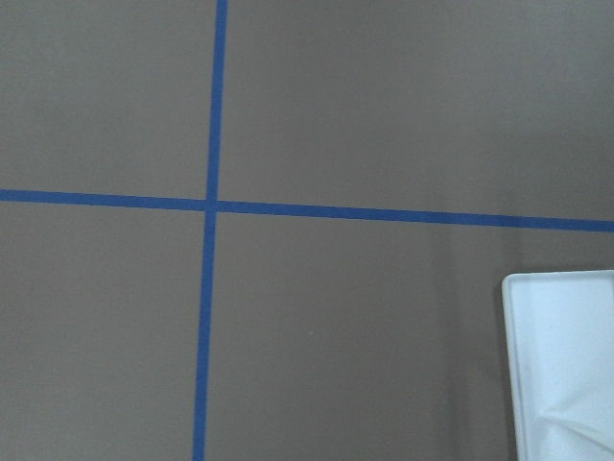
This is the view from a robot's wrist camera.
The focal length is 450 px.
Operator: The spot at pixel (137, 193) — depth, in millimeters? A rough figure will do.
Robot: Maybe 383 mm.
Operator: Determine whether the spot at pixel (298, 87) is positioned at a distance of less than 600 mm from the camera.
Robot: yes
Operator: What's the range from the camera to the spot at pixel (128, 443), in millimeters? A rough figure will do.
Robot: I'd say 362 mm.
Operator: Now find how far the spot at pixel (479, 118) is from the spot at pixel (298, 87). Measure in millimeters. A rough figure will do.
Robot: ~163 mm
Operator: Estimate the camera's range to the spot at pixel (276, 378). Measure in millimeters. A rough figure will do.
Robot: Close to 370 mm.
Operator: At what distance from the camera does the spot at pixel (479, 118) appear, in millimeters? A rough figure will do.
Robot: Looks like 398 mm.
